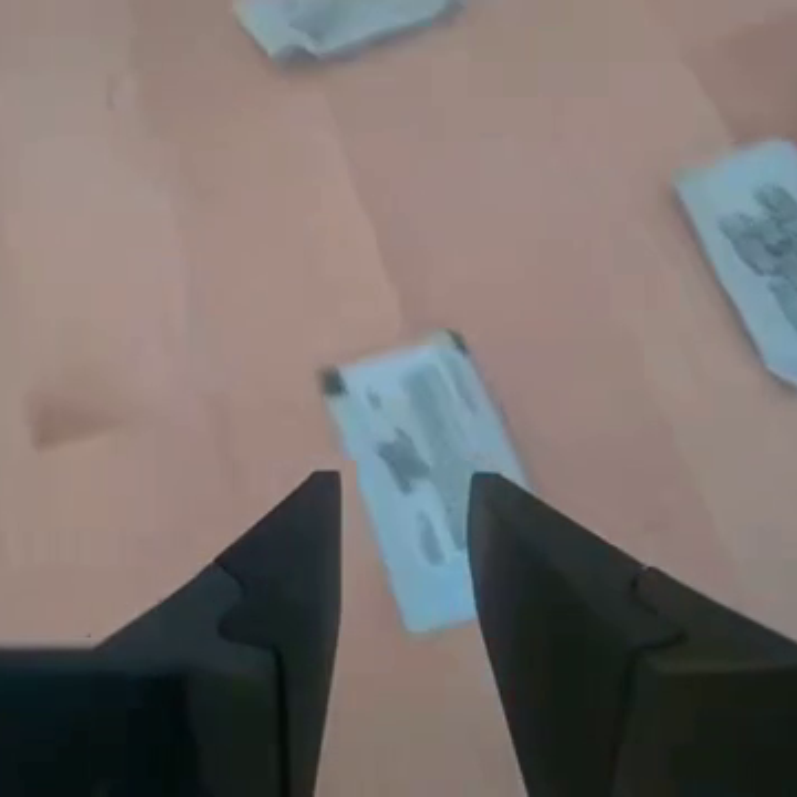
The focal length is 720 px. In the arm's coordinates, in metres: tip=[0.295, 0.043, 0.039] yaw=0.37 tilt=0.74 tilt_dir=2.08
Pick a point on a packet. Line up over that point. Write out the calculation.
Packet: pixel (410, 452)
Where the gripper would land: (418, 563)
Gap right in the picture: about 0.000 m
Gap up in the picture: about 0.024 m
Picture right, in the arm's axes = (cos(yaw), sin(yaw)) = (cos(0.37), sin(0.37)) = (0.932, 0.362)
Picture up, in the arm's axes = (-sin(yaw), cos(yaw)) = (-0.362, 0.932)
Move = gap right * picture right + gap up * picture up = 0.000 * (0.932, 0.362) + 0.024 * (-0.362, 0.932) = (-0.009, 0.022) m
New position = tip + move = (0.295, 0.043) + (-0.009, 0.022) = (0.286, 0.065) m
Distance to move = sqrt((-0.009)^2 + 0.022^2) = 0.024 m
Lined up to begin with (within 0.02 m)? 0.024 >= 0.02, so no
